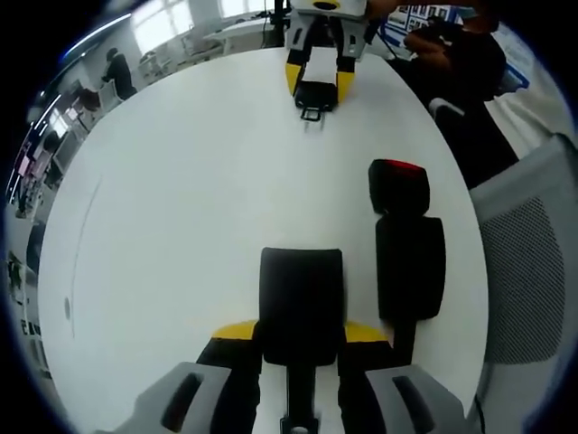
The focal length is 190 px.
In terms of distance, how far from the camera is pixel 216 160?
0.17 meters

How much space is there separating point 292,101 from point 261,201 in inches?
6.04

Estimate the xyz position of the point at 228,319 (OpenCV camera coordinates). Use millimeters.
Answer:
(-48, 64, 121)

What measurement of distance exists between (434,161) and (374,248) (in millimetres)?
147

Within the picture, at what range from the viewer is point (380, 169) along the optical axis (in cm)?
13.4

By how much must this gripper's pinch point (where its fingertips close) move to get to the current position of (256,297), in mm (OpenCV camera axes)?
(-31, -11, 11)

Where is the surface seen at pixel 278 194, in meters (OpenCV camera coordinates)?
(-0.014, -0.029, 0.154)

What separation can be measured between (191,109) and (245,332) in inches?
11.70

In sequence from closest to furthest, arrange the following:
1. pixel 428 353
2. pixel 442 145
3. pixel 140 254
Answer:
pixel 428 353
pixel 140 254
pixel 442 145

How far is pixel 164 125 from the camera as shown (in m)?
0.21

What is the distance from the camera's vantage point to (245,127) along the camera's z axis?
0.19 metres

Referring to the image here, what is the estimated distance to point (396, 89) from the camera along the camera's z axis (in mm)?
240

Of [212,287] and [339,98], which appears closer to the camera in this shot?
[212,287]

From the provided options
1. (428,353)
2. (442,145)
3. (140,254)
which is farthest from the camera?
(442,145)

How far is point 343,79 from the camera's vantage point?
173mm

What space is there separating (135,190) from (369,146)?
271 millimetres

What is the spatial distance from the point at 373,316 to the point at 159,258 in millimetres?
180

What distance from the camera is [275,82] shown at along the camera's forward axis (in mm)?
231

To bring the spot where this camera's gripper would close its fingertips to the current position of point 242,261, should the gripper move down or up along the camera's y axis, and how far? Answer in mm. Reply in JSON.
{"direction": "up", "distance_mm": 35}

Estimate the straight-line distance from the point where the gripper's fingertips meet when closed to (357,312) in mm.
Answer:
41

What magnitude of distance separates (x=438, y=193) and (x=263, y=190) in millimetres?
176

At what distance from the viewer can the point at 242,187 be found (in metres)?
0.16

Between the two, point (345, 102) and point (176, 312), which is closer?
point (176, 312)

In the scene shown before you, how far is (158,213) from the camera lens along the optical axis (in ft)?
0.50

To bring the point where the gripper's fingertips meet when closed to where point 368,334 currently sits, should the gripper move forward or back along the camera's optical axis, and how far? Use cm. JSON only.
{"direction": "back", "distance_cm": 3.3}

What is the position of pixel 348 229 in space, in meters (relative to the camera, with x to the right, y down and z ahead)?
(0.040, -0.001, 0.143)

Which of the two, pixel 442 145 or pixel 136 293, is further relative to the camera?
pixel 442 145
